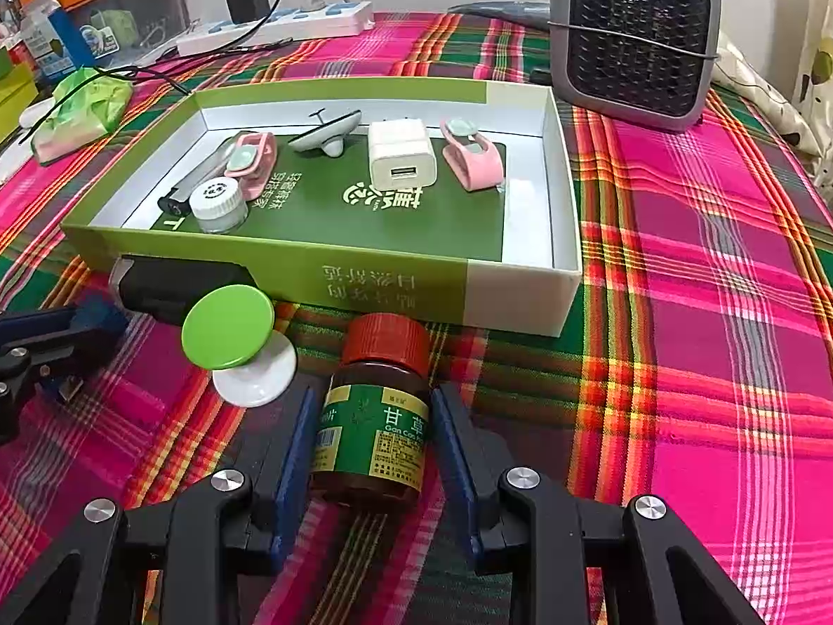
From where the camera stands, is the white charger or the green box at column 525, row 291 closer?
The green box
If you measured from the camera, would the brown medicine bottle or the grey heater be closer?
The brown medicine bottle
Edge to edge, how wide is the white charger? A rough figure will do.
3 cm
